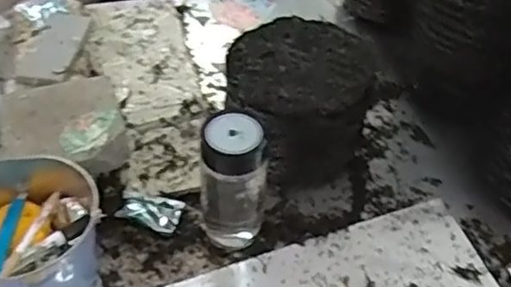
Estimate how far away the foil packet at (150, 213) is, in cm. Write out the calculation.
Edge pixels: (123, 198), (180, 220)
Actual size ≈ 7.9 cm
Apparent size = sqrt((180 - 123)^2 + (220 - 198)^2) = 61 px
Focal length ≈ 600 px
Depth = focal length * actual size / apparent size = 600 * 7.9 / 61 = 77.7 cm
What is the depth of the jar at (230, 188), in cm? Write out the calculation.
Edge pixels: (233, 110), (233, 249)
Actual size ≈ 16.5 cm
Apparent size = 249 - 110 = 139 px
Depth = focal length * actual size / apparent size = 600 * 16.5 / 139 = 71.2 cm
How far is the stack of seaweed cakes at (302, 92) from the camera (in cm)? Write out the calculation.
Edge pixels: (298, 16), (299, 187)
Actual size ≈ 24.0 cm
Apparent size = sqrt((299 - 298)^2 + (187 - 16)^2) = 171 px
Depth = focal length * actual size / apparent size = 600 * 24.0 / 171 = 84.2 cm
